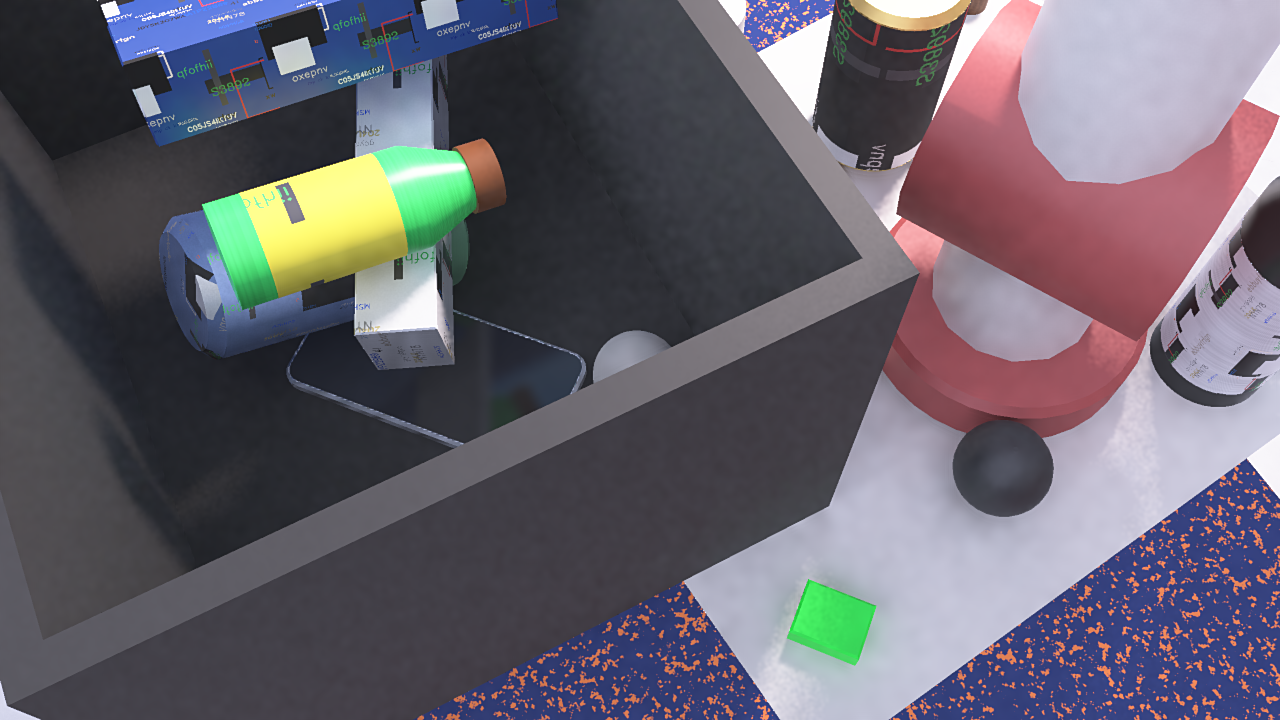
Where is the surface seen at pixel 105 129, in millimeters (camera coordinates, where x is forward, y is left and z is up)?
(678, 308, 133)

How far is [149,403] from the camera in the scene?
60.6 centimetres

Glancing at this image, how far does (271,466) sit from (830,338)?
32.2cm

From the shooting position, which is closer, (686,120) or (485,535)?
(485,535)

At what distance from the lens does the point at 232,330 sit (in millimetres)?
531

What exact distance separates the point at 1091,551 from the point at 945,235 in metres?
0.179

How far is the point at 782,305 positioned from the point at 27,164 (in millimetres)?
434

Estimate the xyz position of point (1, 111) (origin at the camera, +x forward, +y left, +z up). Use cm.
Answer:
(60.2, 32.7, 12.7)

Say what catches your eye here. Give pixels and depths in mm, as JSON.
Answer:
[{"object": "ball", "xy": [1003, 468], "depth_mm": 542}, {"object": "bottle", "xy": [349, 216], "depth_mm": 473}]

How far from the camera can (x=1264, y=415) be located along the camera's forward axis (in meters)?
0.602

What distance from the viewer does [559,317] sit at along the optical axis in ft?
2.059

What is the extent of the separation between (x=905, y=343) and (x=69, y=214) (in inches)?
18.15

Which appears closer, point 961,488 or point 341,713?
point 341,713

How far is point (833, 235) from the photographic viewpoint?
40.2cm

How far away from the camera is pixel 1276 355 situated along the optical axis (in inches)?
21.75

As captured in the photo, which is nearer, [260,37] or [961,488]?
[260,37]

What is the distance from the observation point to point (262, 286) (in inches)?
18.46

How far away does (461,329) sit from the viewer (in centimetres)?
61.5
